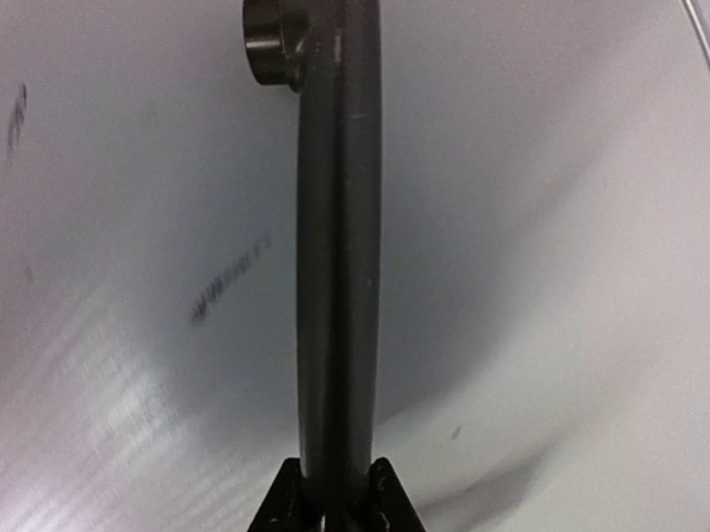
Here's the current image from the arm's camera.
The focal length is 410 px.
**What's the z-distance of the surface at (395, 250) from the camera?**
about 0.101 meters

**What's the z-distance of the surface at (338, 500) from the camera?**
about 0.066 meters

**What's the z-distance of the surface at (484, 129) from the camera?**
about 0.098 meters

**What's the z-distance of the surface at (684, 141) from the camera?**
about 0.121 meters

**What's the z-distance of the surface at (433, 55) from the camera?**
about 0.090 meters

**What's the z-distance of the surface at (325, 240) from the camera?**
about 0.057 meters

